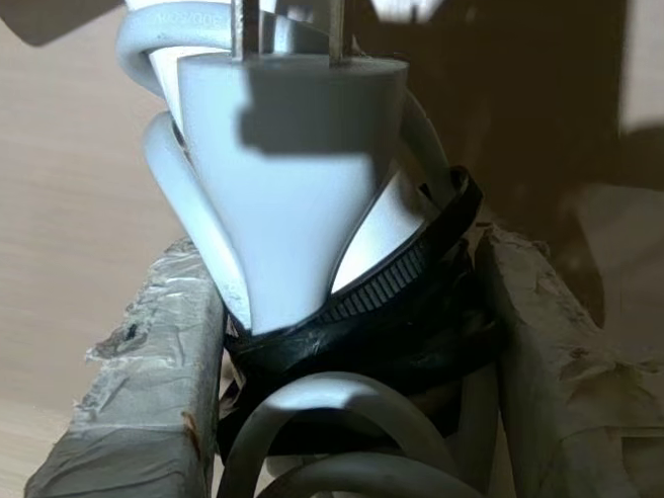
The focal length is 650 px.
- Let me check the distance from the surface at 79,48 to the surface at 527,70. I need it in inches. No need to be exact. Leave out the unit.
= 5
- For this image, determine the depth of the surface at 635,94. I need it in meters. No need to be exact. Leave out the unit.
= 0.16
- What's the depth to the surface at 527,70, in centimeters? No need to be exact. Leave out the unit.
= 17
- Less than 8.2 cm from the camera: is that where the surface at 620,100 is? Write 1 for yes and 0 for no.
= 0
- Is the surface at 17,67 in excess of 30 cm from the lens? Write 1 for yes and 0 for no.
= 0
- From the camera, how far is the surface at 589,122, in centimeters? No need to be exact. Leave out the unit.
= 17
